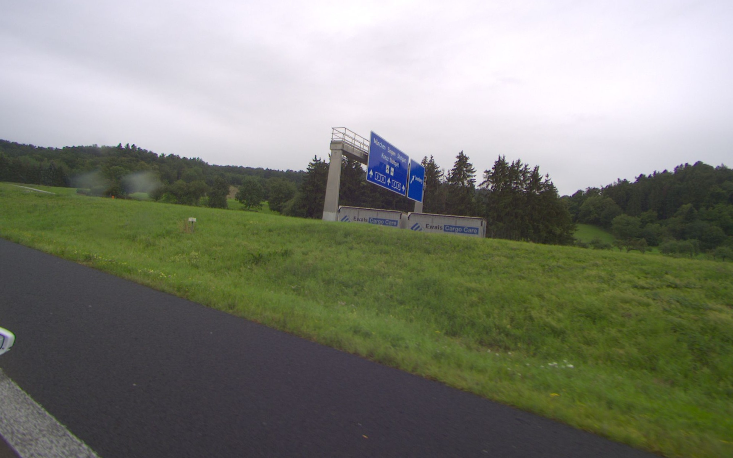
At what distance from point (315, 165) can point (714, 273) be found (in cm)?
6954

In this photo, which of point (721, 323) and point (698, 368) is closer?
point (698, 368)

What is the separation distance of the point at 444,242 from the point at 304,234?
228 inches

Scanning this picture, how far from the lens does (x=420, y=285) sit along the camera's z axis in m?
9.47

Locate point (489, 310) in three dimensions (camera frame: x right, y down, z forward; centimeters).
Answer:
(263, 149, 818)

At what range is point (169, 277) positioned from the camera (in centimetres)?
861

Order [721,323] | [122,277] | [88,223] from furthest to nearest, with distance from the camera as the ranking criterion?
[88,223]
[122,277]
[721,323]

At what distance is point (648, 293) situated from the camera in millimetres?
8688

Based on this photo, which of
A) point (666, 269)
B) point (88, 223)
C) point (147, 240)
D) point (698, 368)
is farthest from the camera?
point (88, 223)

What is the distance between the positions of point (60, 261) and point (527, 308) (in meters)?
10.9

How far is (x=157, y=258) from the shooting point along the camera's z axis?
12267 mm

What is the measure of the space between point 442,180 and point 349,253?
6906 centimetres

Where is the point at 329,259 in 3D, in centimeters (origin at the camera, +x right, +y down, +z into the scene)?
(-121, 62, 1192)

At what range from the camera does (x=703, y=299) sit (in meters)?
8.43

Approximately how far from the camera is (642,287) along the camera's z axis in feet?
31.1

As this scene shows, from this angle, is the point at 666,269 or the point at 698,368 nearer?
the point at 698,368

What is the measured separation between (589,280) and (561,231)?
254 feet

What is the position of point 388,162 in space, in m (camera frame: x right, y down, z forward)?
(1.83, -6.73, 34.29)

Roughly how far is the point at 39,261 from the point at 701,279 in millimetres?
16793

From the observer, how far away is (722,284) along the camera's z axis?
9787mm

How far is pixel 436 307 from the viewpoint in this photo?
8484 mm

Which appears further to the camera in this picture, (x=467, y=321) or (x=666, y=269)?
(x=666, y=269)

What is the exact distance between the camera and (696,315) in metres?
7.60
